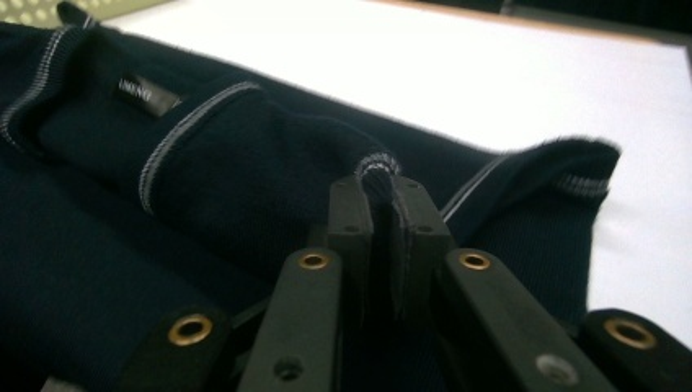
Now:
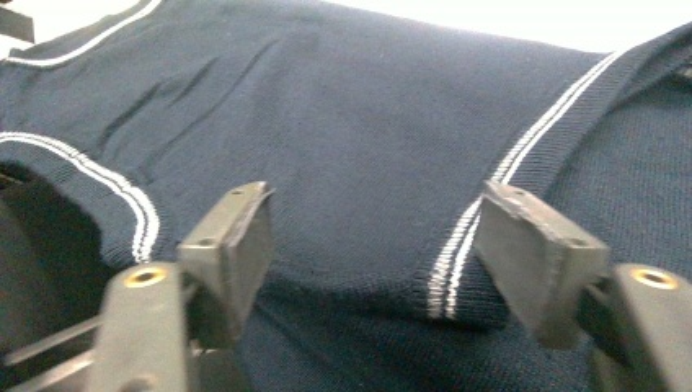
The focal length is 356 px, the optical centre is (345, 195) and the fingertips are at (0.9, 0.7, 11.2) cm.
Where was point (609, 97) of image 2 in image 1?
[496, 193]
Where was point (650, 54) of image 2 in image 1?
[523, 164]
